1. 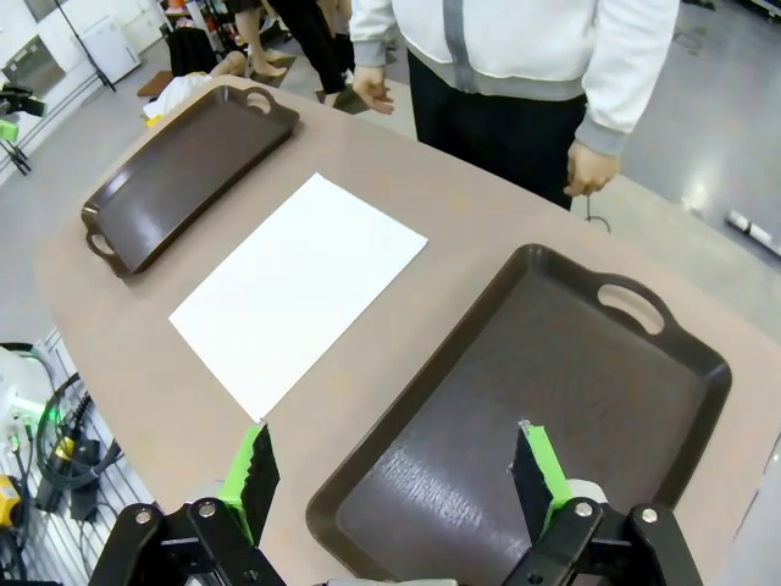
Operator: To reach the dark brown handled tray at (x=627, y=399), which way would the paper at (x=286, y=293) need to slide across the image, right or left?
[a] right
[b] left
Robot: [a] right
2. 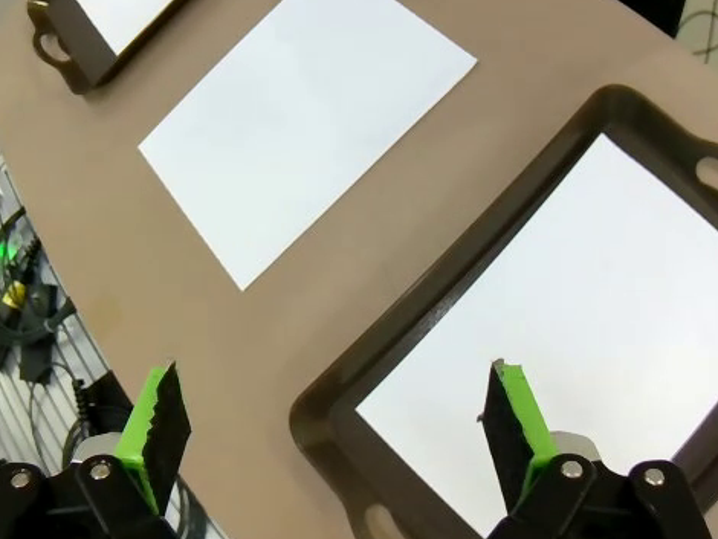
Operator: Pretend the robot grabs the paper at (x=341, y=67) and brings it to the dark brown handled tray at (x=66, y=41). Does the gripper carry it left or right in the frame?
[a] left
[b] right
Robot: [a] left
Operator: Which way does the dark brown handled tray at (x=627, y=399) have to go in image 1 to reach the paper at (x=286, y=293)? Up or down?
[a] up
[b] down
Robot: [a] up
